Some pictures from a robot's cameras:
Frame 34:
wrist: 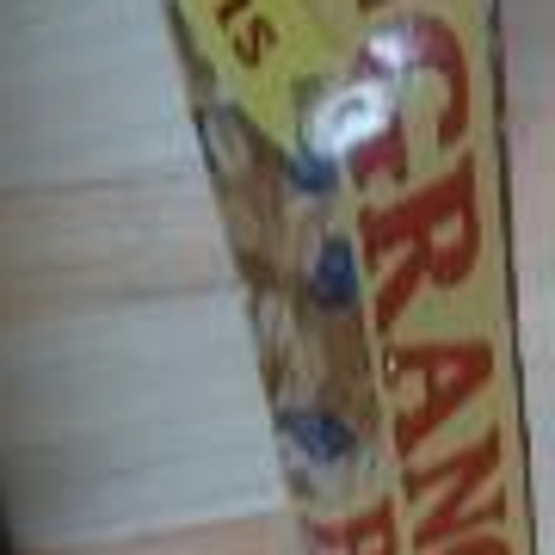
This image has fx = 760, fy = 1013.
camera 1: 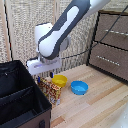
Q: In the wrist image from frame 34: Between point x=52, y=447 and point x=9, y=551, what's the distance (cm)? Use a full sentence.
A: Point x=9, y=551 lies at a distance from point x=52, y=447 of about 4.4 cm.
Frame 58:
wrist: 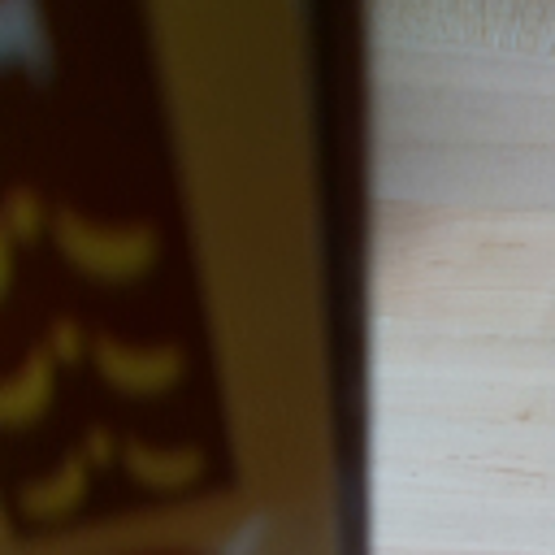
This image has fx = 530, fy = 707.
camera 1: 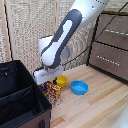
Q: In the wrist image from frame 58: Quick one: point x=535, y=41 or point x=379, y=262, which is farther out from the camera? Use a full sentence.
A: Between point x=535, y=41 and point x=379, y=262, the one that lies farther from the camera is point x=379, y=262.
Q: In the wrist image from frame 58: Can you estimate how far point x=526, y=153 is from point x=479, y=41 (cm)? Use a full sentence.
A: The segment joining point x=479, y=41 and point x=526, y=153 has a length of 3.3 cm.
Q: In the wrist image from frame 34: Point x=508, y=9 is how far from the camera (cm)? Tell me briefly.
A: The camera is separated from point x=508, y=9 by 22.4 cm.
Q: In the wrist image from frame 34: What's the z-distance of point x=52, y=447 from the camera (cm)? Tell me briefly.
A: Measured from the camera, point x=52, y=447 is 27.4 cm away.
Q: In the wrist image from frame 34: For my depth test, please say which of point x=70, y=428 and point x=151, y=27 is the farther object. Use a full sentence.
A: When point x=70, y=428 and point x=151, y=27 are compared by camera distance, the farther is point x=70, y=428.
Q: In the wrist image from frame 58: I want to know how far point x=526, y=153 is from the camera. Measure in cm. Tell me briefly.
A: The photo places point x=526, y=153 at a depth of 16.9 cm.
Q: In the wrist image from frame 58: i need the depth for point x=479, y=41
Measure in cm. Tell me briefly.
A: The scene depth at point x=479, y=41 is 15.4 cm.
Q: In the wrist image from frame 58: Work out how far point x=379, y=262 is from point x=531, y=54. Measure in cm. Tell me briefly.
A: The distance separating point x=379, y=262 and point x=531, y=54 is roughly 6.6 cm.
